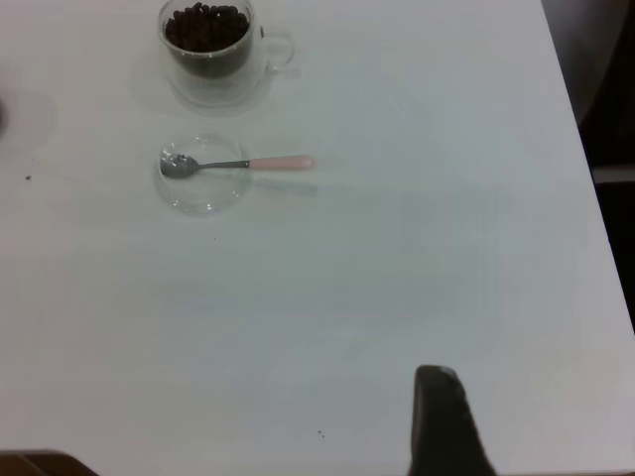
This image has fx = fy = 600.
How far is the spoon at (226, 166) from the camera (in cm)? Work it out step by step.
True span ≈ 13.9 cm
Opposite edges: (161, 166), (312, 166)
Span in pixels = 312 - 161 = 151 px
Distance = focal length × true span / span in pixels = 600 × 13.9 / 151 = 55.2 cm
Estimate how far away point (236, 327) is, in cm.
48.7
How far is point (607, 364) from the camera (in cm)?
47.2
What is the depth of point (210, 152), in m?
0.569
